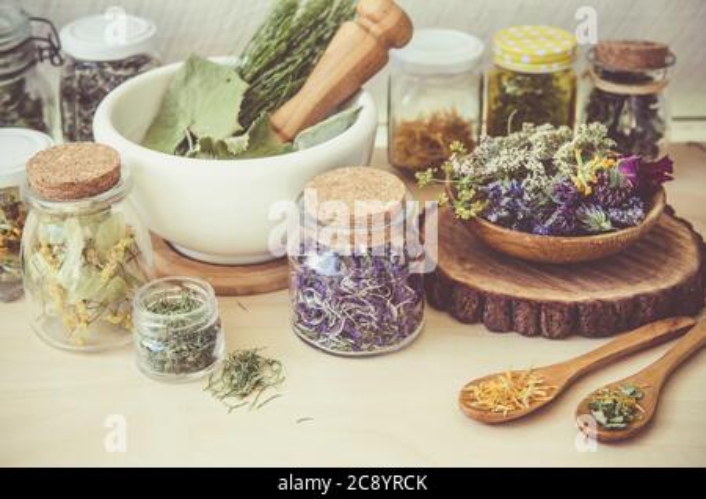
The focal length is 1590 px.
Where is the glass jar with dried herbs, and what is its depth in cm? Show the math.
Location: (82, 248)
Edge pixels: (76, 143), (88, 349)
Apparent span = sqrt((88 - 76)**2 + (349 - 143)**2) = 206 px
Physical span ~ 12.1 cm
Depth = focal length * physical span / apparent span = 1590 * 12.1 / 206 = 93.4 cm
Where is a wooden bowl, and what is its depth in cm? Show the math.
Location: (565, 244)
Edge pixels: (468, 229), (653, 226)
Apparent span = sqrt((653 - 468)**2 + (229 - 226)**2) = 185 px
Physical span ~ 11.0 cm
Depth = focal length * physical span / apparent span = 1590 * 11.0 / 185 = 94.5 cm
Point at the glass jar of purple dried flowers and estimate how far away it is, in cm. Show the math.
Location: (356, 264)
Edge pixels: (356, 167), (358, 355)
Apparent span = sqrt((358 - 356)**2 + (355 - 167)**2) = 188 px
Physical span ~ 10.9 cm
Depth = focal length * physical span / apparent span = 1590 * 10.9 / 188 = 92.2 cm
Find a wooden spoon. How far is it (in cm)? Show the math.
Location: (581, 364)
Edge pixels: (468, 415), (694, 320)
Apparent span = sqrt((694 - 468)**2 + (415 - 320)**2) = 245 px
Physical span ~ 14.2 cm
Depth = focal length * physical span / apparent span = 1590 * 14.2 / 245 = 92.2 cm
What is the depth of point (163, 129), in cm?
102.6
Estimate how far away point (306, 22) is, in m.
1.032
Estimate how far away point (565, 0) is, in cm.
113.9
